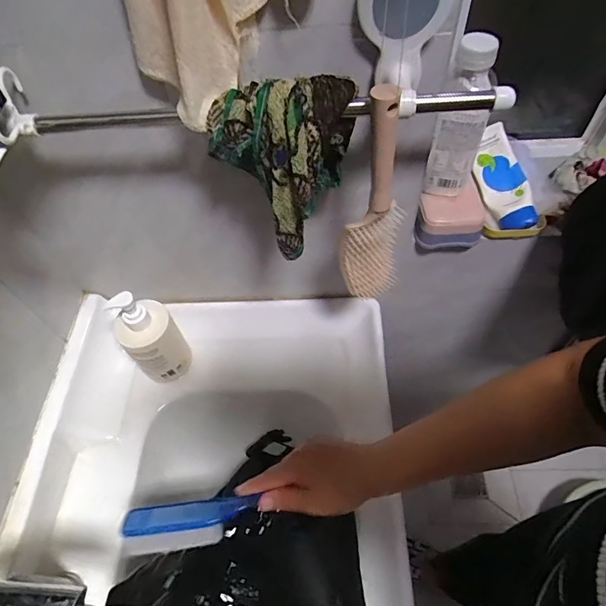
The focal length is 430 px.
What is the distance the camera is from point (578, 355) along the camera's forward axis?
1.223 feet

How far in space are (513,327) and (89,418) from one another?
2.433ft

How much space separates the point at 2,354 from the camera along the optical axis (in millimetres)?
524

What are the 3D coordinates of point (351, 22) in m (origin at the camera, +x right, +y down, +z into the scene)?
(0.041, -0.235, 0.361)

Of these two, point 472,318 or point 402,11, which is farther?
point 472,318

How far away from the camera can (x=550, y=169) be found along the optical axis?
0.62m

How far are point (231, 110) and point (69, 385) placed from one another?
46.0 cm

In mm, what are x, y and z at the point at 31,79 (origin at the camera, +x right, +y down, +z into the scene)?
(-266, -219, 422)

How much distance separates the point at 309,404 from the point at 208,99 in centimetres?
45.8

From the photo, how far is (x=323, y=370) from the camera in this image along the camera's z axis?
684mm

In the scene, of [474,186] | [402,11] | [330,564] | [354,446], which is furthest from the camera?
[474,186]

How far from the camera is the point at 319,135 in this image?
14.21 inches

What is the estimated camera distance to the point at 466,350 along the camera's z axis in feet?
2.86

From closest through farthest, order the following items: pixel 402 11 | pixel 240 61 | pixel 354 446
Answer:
pixel 402 11, pixel 240 61, pixel 354 446

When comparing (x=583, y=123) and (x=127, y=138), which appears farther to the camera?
(x=583, y=123)

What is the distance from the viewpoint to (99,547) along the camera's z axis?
0.56 m

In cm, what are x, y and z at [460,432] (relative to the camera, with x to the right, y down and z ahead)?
(14.7, 12.1, 40.3)

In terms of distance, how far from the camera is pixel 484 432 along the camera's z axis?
1.301ft

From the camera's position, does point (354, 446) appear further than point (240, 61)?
Yes

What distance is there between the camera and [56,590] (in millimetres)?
311

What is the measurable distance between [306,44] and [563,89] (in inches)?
18.14

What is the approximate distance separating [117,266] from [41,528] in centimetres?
36.2

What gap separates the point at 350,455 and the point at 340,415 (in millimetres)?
235
